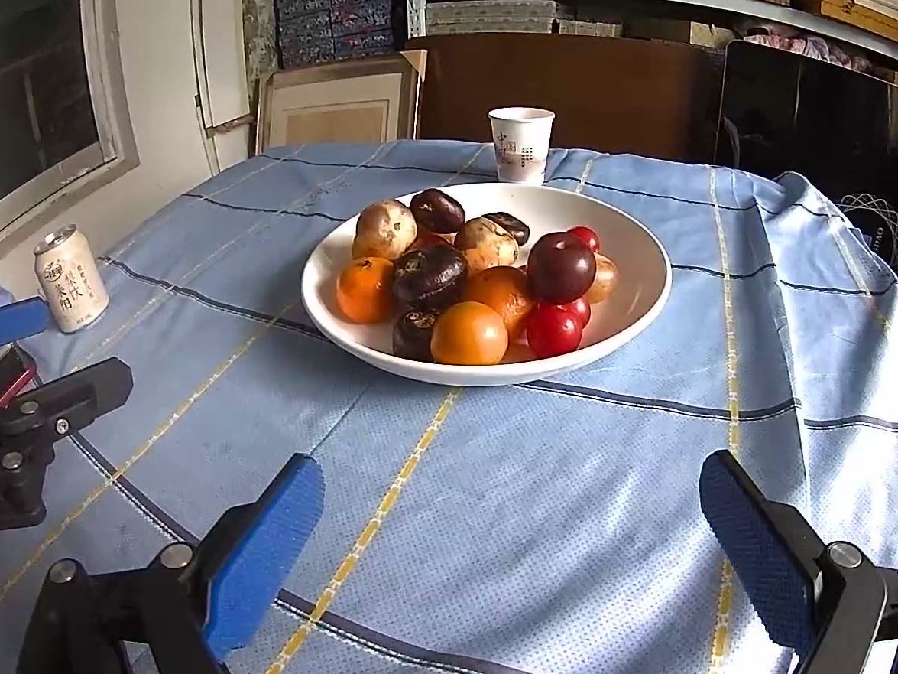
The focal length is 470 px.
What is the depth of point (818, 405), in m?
0.246
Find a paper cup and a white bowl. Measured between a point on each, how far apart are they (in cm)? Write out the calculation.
Paper cup: pixel (523, 145), depth ≈ 48.6 cm
White bowl: pixel (637, 255), depth ≈ 34.5 cm
Offset in the image plane ≈ 16.4 cm
Depth offset = 48.6 - 34.5 = 14.1 cm
Total distance = sqrt(offset in the image plane^2 + depth offset^2) = sqrt(16.4^2 + 14.1^2) = 21.6 cm
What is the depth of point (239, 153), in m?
1.429
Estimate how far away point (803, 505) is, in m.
0.179
